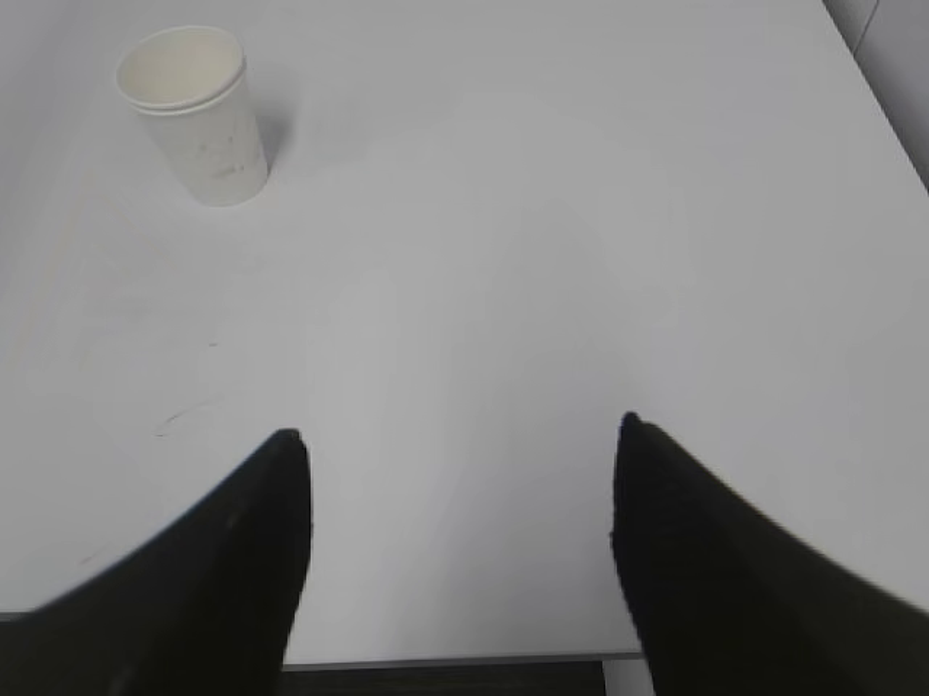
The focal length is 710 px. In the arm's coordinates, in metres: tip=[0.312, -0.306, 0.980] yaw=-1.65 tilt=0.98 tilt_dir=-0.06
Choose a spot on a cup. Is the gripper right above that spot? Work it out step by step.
Cup: pixel (182, 79)
Spot straight below the gripper: (469, 649)
Offset right in the image ≈ -0.172 m
Offset up in the image ≈ 0.324 m
Image right, in the arm's axes = (cos(yaw), sin(yaw)) = (cos(-1.65), sin(-1.65)) = (-0.079, -0.997)
Image up, in the arm's axes = (-sin(yaw), cos(yaw)) = (0.997, -0.079)
Move = offset right × image right + offset up × image up = -0.172 × (-0.079, -0.997) + 0.324 × (0.997, -0.079) = (0.337, 0.146) m
Target = tip + move = (0.312, -0.306) + (0.337, 0.146) = (0.649, -0.160) m
Distance to move = √(0.337² + 0.146²) = 0.367 m
Lined up (within 0.02 m)? 0.367 ≥ 0.02, so no
